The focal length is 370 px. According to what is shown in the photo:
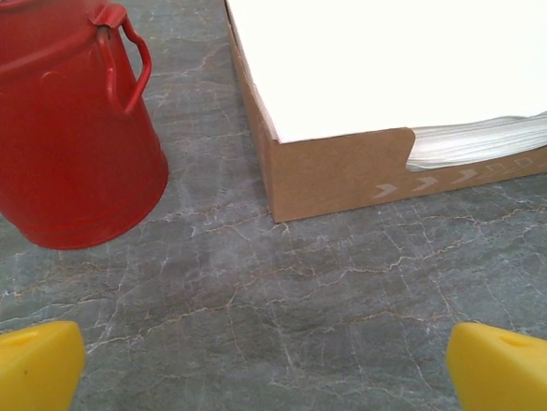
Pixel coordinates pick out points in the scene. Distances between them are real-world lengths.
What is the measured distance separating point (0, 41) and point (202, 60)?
196mm

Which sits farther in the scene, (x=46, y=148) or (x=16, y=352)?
(x=46, y=148)

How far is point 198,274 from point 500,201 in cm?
16.1

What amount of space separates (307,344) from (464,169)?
0.371 feet

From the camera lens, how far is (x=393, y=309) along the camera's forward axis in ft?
0.537

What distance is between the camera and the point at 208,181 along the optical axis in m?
0.213

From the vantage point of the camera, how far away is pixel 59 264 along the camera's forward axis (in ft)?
0.603

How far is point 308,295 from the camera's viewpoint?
16.9 cm

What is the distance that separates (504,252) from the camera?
0.585ft

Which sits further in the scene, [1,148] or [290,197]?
[290,197]

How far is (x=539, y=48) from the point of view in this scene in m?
0.178

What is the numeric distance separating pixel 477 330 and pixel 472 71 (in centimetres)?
13.2

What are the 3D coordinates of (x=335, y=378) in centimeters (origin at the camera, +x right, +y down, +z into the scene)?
(2.5, 6.9, 14.7)

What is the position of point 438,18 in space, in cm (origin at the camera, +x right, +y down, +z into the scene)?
(8.9, -10.2, 20.1)

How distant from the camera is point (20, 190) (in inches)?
6.01

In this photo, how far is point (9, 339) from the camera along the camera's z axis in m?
0.078

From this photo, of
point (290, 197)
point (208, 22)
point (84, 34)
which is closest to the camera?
point (84, 34)

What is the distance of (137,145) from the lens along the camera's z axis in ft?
0.580

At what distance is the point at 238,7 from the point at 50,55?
12.7cm

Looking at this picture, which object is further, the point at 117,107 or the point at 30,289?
the point at 30,289

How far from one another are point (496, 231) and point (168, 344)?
0.543 ft

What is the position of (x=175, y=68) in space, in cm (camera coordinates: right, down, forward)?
(-7.8, -10.8, 28.6)

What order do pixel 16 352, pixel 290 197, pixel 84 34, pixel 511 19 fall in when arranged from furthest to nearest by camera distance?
pixel 511 19 > pixel 290 197 > pixel 84 34 > pixel 16 352
